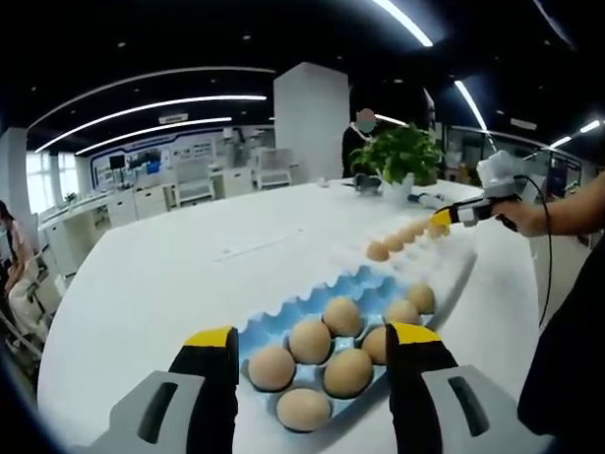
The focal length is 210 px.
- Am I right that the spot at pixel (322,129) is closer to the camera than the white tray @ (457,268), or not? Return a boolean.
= False
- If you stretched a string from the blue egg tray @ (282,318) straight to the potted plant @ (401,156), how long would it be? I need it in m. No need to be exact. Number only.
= 0.70
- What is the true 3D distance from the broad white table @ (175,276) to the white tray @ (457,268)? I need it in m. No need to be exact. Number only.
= 0.54
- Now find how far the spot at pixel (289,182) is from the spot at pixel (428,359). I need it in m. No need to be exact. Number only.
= 2.95
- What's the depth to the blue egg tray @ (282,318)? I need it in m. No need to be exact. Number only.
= 0.23
